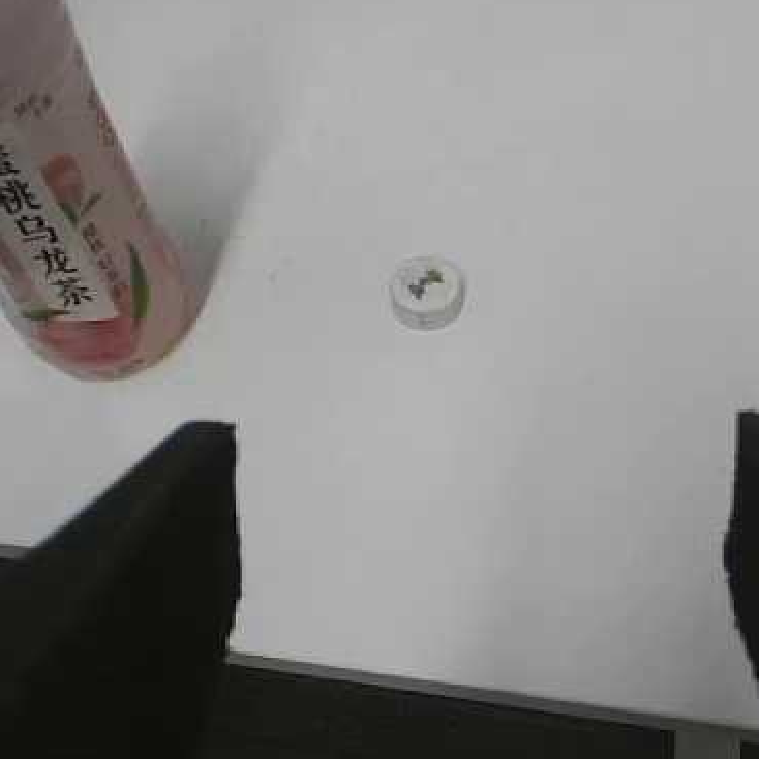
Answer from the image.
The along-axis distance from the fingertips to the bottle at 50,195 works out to 19.6 cm.
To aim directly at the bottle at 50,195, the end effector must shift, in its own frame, down.
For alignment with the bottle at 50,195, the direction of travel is left.
